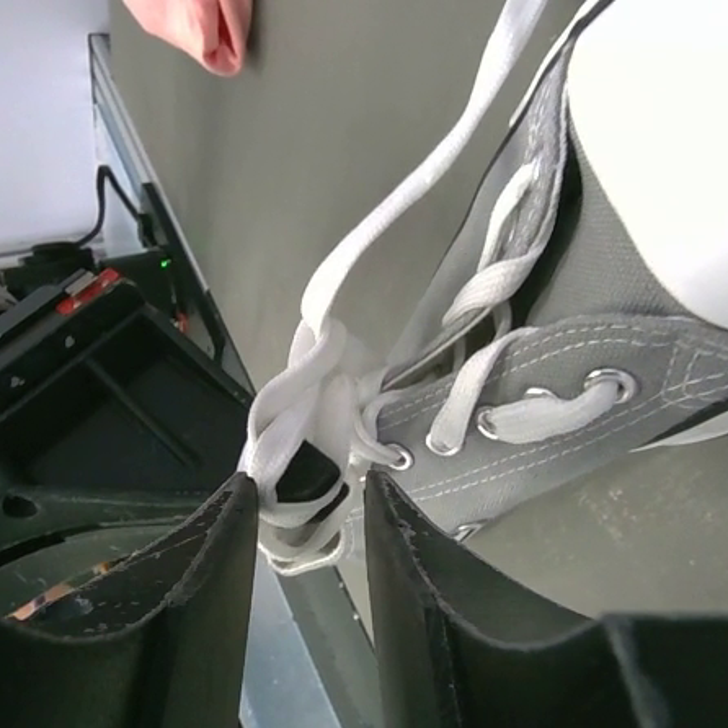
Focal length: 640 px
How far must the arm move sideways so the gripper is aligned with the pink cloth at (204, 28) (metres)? left by 0.055 metres
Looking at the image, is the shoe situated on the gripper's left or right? right
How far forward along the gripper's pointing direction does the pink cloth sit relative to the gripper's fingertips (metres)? ~0.260 metres
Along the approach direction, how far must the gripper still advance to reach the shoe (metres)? ~0.006 metres
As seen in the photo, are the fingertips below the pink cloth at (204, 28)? yes
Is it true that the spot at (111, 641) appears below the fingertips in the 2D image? yes
